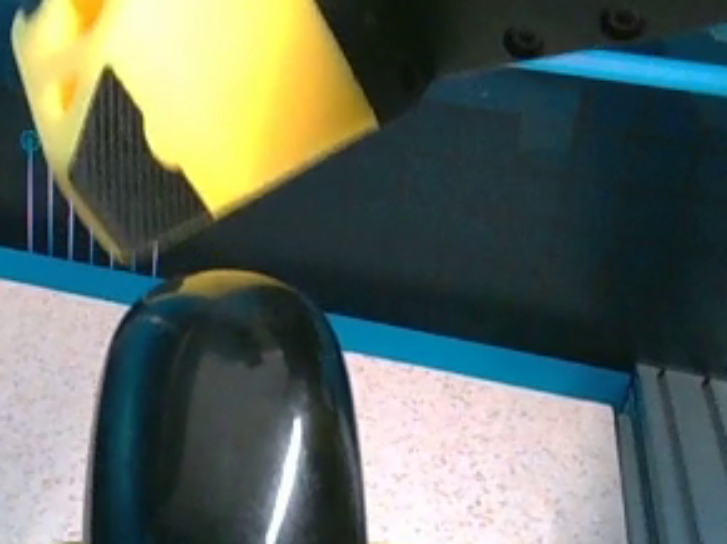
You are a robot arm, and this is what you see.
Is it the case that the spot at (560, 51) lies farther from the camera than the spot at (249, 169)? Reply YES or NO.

YES

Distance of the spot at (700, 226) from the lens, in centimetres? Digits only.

68.1

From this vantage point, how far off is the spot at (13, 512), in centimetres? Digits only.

48.8

